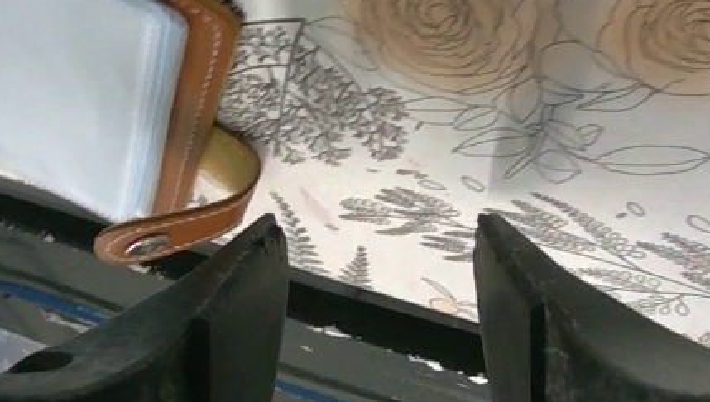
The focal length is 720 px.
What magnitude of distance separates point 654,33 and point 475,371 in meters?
0.145

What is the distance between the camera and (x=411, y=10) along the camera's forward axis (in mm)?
127

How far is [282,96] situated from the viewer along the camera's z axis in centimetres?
15.9

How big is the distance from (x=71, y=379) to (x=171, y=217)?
10.6 centimetres

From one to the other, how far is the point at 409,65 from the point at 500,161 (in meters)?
0.030

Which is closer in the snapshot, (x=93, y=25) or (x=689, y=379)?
(x=689, y=379)

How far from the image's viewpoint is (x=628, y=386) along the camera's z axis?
6.3 cm

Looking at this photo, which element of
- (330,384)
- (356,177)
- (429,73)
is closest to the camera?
(429,73)

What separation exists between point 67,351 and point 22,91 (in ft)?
0.375

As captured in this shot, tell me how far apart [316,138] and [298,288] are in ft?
0.276

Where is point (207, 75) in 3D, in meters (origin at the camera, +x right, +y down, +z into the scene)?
(-0.031, -0.027, 0.153)

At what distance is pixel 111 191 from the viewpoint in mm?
196

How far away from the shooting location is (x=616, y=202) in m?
0.147

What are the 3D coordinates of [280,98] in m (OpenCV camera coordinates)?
(-0.017, -0.023, 0.160)

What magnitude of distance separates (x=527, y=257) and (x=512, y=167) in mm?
37

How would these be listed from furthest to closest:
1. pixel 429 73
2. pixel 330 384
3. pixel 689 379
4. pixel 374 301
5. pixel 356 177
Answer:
pixel 330 384 > pixel 374 301 > pixel 356 177 > pixel 429 73 > pixel 689 379

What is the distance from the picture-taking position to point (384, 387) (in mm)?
267

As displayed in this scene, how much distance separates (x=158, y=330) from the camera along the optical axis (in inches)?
3.54

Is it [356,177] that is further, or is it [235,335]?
[356,177]

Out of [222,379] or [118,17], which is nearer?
[222,379]

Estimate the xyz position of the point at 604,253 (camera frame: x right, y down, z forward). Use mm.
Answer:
(57, 12, 161)

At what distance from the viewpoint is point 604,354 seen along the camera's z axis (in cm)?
7.7

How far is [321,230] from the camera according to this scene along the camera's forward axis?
198 millimetres
